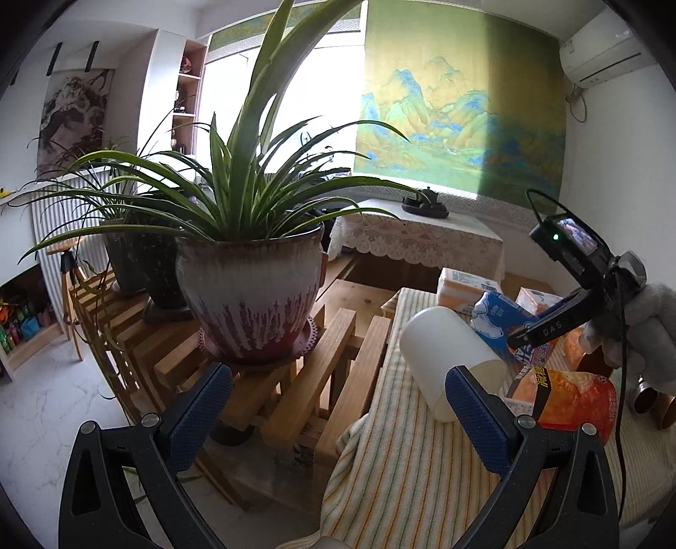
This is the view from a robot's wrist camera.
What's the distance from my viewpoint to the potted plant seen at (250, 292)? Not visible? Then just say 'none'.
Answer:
8 in.
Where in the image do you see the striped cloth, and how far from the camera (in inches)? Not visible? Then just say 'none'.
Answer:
(405, 464), 6 in
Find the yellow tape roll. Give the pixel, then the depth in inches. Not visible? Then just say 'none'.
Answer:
none
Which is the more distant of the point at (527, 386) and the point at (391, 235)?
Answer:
The point at (391, 235).
